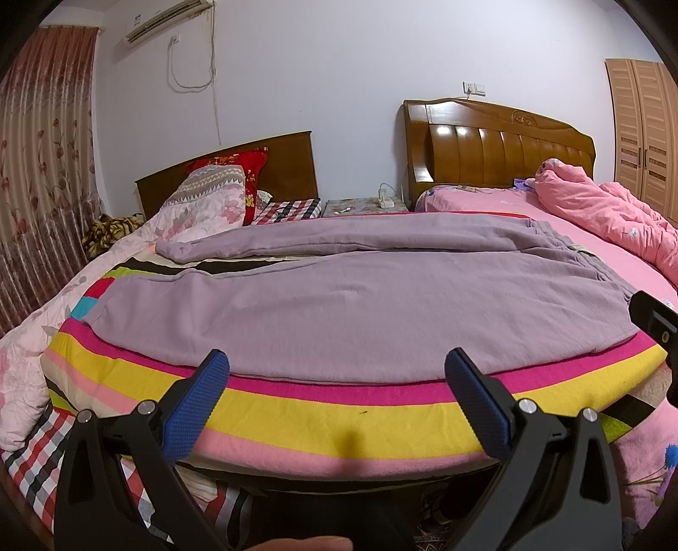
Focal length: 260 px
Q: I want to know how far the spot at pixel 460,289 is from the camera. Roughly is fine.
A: About 29 cm
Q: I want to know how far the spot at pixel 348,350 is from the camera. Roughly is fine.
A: About 23 cm
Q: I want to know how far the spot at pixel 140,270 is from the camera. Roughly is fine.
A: About 44 cm
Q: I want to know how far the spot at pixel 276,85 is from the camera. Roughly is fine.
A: About 134 cm
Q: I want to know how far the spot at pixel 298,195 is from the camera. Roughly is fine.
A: About 168 cm
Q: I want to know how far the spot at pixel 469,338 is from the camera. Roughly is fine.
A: About 22 cm
